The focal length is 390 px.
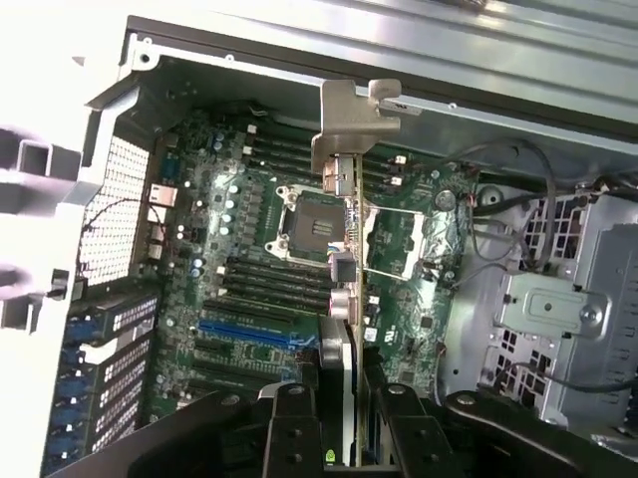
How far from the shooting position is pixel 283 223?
0.385 metres

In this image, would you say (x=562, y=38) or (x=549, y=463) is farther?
(x=562, y=38)

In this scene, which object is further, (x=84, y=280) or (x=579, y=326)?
(x=579, y=326)

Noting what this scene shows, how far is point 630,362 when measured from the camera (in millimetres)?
320

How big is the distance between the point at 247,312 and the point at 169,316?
0.078 meters

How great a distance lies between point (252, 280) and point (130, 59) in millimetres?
217

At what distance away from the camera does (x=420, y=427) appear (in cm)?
8.6

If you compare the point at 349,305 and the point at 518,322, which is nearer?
the point at 349,305

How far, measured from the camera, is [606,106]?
0.394m

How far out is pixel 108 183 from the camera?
0.932 ft

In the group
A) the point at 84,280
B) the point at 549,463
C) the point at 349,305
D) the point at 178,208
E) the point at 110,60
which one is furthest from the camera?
the point at 178,208

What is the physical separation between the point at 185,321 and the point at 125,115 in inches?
8.26

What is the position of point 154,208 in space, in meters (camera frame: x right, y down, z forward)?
(-0.149, -0.032, 0.355)

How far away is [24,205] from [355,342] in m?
0.407

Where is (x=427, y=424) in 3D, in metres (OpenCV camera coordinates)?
(0.024, 0.040, 0.087)

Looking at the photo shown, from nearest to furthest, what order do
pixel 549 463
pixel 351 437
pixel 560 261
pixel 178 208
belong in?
1. pixel 549 463
2. pixel 351 437
3. pixel 560 261
4. pixel 178 208

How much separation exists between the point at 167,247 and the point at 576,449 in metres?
0.365

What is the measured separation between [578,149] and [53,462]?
16.62 inches

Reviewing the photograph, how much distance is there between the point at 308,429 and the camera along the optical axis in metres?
0.085

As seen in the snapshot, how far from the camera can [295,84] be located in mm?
244

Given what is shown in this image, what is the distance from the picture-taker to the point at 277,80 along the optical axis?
242 millimetres

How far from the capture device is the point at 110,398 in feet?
1.025

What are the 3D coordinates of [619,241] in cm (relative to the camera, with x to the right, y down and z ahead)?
(24.5, -0.2, 31.6)
